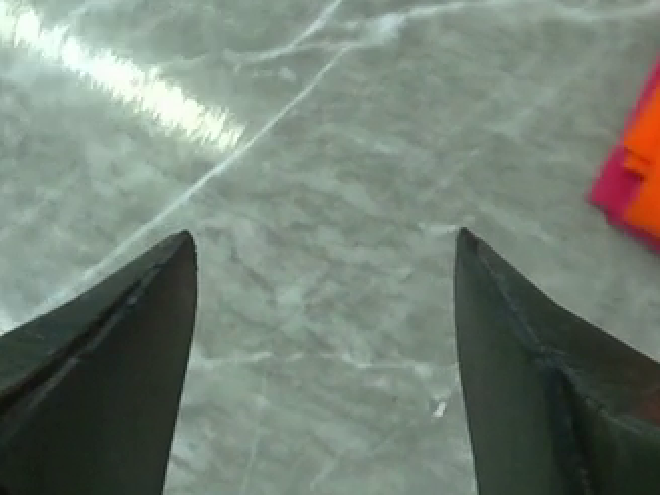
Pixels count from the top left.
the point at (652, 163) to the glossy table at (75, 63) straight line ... 0.275 metres
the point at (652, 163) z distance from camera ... 0.335 metres
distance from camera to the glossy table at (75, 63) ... 0.386 metres
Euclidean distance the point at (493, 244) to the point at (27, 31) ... 0.253 metres
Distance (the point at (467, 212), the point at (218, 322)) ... 0.130 metres
